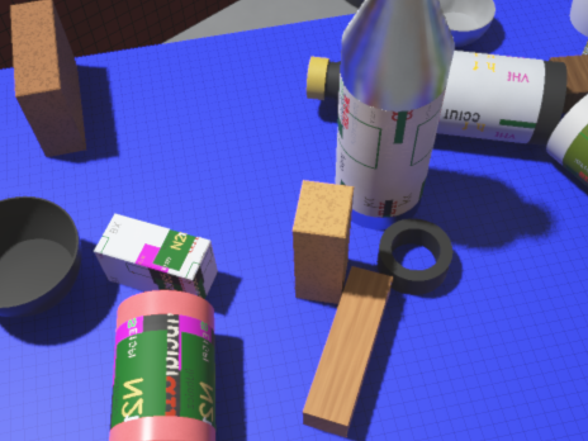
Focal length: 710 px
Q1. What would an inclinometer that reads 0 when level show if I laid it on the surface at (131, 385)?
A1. 27°

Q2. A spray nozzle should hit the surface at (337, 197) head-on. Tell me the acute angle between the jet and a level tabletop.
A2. 90°

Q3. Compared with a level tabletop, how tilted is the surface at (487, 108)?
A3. 60°

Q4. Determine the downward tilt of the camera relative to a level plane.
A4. 56°

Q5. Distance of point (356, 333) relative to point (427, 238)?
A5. 0.091 m

